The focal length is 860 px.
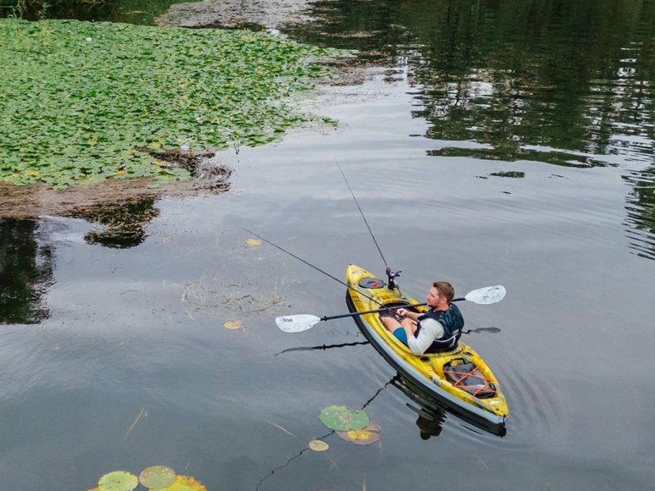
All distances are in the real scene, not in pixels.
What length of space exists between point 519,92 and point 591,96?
1.05 metres

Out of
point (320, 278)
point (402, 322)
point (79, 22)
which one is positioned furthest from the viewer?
point (79, 22)

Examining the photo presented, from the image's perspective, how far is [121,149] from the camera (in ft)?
31.0

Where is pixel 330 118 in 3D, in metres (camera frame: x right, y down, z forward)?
(0.04, -1.69, 11.51)

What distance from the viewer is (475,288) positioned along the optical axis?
22.8 ft

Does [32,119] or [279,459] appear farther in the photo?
[32,119]

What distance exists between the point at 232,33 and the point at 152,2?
5485mm

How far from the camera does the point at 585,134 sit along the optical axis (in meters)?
11.4

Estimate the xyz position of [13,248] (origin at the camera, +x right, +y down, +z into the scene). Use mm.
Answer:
(-2695, 32, 7149)

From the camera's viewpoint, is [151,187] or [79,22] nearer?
[151,187]

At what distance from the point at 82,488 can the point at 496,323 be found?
3247 mm

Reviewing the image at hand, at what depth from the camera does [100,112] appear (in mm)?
10667

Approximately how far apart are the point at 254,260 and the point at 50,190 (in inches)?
98.0

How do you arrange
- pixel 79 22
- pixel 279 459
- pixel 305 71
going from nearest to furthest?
pixel 279 459 < pixel 305 71 < pixel 79 22

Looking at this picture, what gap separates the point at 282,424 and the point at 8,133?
19.9 ft

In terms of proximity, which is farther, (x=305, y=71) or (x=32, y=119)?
(x=305, y=71)

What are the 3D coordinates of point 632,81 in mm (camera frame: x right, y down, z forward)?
(4953, -2703, 14723)

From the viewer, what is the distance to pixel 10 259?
698 cm

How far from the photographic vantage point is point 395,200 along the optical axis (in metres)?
8.73

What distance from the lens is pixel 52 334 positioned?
598 centimetres

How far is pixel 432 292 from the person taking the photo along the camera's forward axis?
592 centimetres

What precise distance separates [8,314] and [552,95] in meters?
9.75

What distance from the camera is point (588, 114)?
40.7 feet
